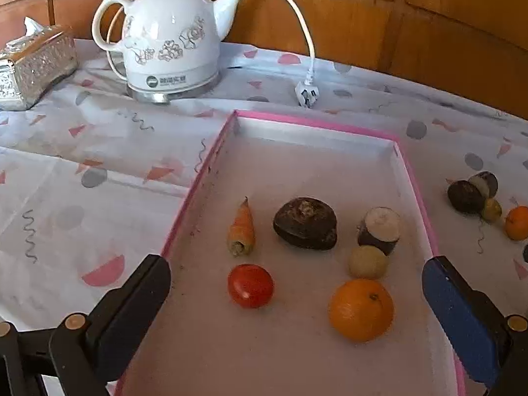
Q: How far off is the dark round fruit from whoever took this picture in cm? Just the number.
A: 21.2
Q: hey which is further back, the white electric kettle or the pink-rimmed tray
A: white electric kettle
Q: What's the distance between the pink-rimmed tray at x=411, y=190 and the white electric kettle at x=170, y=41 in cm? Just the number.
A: 32.8
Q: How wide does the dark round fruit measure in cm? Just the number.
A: 4.6
